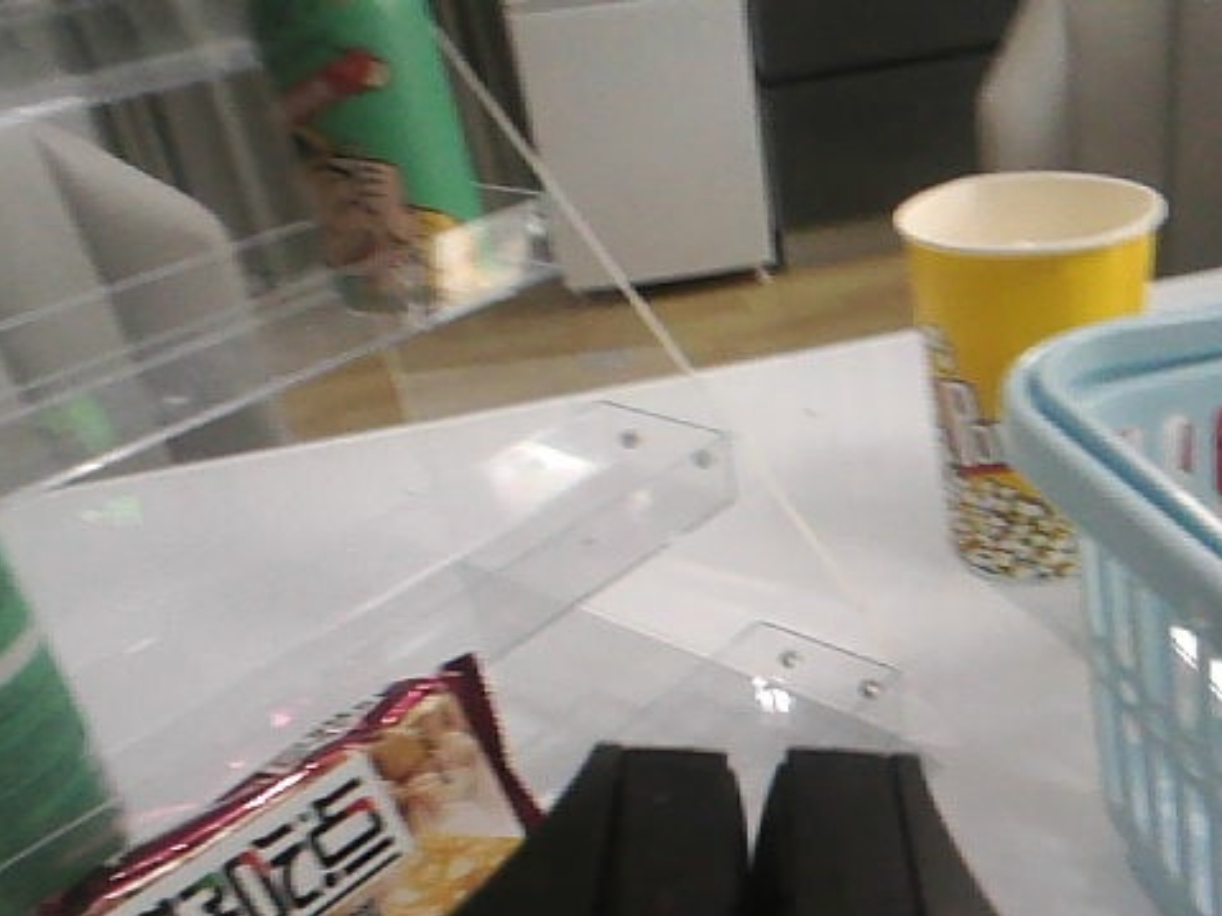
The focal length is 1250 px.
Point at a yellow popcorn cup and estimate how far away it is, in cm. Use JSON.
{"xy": [1024, 256], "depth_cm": 53.7}
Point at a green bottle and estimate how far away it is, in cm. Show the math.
Position in the image: (355, 65)
Opposite edges: (304, 166), (458, 122)
Size in pixels = √((458 - 304)² + (166 - 122)²) = 160 px
True size ≈ 6.0 cm
Distance = focal length × true size / size in pixels = 1250 × 6.0 / 160 = 46.9 cm
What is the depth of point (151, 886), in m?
0.33
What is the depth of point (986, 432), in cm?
60.1
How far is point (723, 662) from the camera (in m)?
0.61
